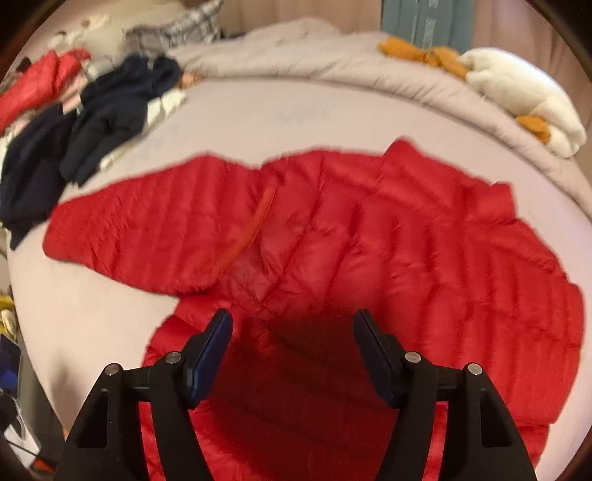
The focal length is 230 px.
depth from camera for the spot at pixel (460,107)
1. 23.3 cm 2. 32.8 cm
2. 32.8 cm
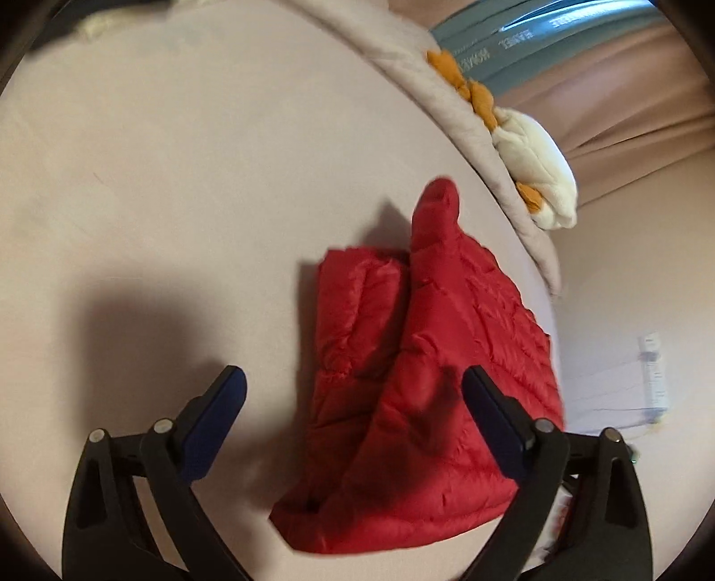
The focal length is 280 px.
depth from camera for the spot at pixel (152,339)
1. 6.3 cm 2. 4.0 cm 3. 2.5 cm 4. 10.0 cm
4. 10.0 cm
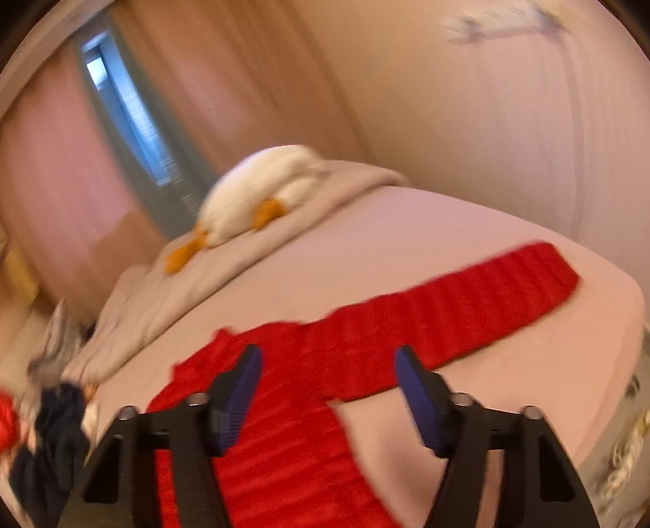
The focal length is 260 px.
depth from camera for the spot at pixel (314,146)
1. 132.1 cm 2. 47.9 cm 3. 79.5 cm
1. 132.1 cm
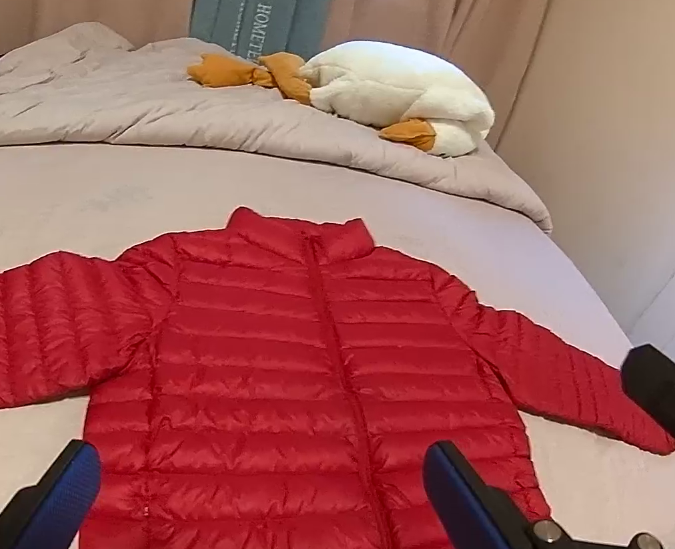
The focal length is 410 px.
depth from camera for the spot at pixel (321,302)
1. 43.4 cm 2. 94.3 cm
1. 43.4 cm
